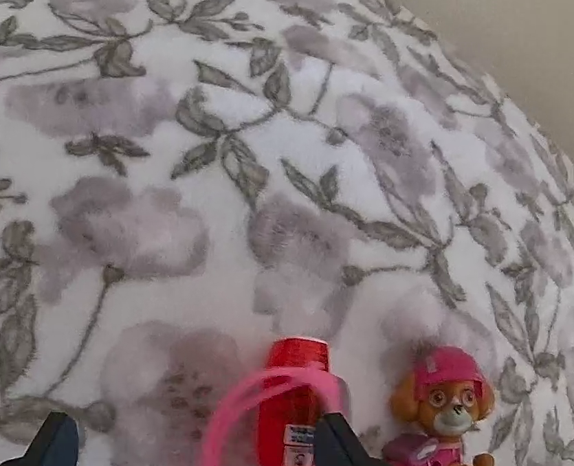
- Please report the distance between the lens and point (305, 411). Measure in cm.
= 14.0
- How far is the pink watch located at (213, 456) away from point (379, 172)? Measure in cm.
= 16.4
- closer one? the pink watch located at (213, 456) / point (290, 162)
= pink watch located at (213, 456)
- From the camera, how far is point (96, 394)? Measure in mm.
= 133
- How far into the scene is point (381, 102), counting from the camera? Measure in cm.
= 25.4
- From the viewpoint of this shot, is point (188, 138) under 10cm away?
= Nope.
